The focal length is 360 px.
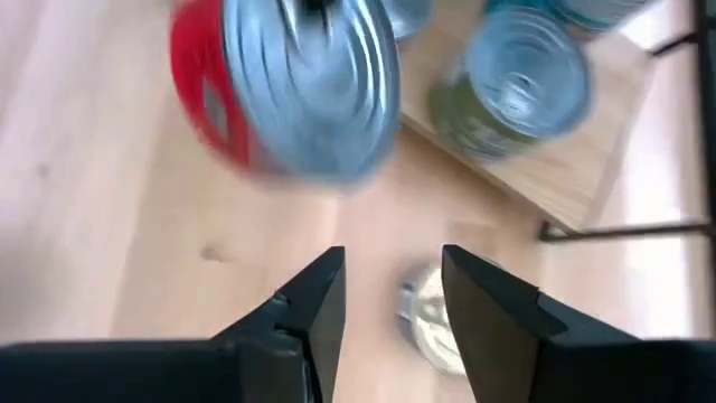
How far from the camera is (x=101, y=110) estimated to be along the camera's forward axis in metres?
0.261

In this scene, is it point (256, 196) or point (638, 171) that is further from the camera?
point (638, 171)

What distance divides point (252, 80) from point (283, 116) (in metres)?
0.014

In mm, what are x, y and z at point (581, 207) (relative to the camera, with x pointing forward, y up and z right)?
(287, -5, 180)

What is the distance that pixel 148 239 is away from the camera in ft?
0.830

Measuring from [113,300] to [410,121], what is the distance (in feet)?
0.793

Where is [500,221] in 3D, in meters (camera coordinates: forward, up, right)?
(0.318, -0.017, 0.128)

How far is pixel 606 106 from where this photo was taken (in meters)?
0.311

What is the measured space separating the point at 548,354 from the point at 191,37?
11.9cm

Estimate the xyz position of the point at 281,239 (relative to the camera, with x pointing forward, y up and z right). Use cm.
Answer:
(27.3, -2.8, -5.6)

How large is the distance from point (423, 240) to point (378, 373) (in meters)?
0.108

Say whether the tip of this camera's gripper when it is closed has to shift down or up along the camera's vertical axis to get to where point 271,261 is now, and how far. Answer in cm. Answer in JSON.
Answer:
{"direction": "down", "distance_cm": 2.6}

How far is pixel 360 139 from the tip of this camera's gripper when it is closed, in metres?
0.048

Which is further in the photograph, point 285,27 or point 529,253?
point 529,253

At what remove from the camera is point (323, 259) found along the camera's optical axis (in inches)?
3.74

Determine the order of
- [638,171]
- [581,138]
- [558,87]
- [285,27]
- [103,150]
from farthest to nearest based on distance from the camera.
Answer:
1. [638,171]
2. [581,138]
3. [103,150]
4. [558,87]
5. [285,27]

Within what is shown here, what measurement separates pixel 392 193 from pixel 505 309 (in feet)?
0.765

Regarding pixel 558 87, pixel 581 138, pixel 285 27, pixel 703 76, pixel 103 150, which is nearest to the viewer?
pixel 285 27

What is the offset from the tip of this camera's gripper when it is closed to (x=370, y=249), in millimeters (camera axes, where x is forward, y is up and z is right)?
(178, -19, 2)

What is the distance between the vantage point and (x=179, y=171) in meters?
0.266

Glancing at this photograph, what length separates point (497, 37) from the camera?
221 millimetres

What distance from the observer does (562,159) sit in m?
0.291

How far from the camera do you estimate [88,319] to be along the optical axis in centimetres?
23.7

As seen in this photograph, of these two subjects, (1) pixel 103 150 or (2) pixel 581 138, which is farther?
(2) pixel 581 138

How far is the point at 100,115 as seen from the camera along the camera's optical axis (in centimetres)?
26.0

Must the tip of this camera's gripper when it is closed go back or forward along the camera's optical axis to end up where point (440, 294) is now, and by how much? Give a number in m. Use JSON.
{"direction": "forward", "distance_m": 0.142}

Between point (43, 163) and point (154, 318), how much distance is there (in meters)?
0.131
